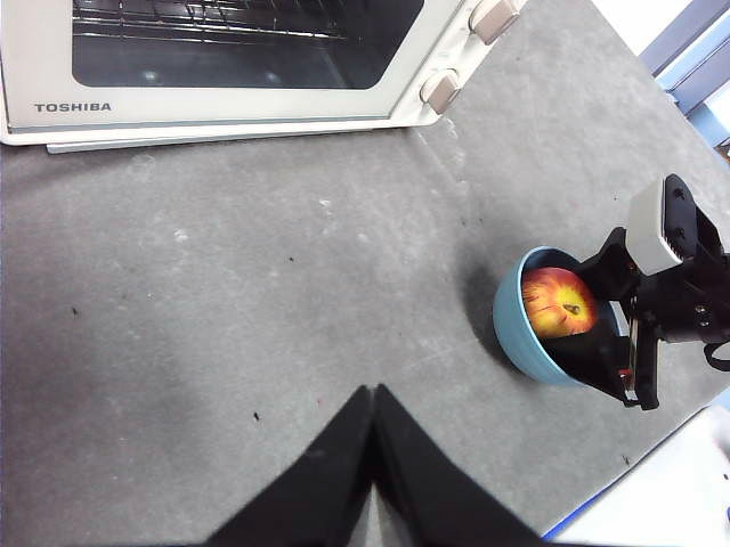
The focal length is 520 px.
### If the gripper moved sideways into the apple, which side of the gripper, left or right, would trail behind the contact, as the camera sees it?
left

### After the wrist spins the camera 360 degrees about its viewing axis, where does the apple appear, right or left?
right

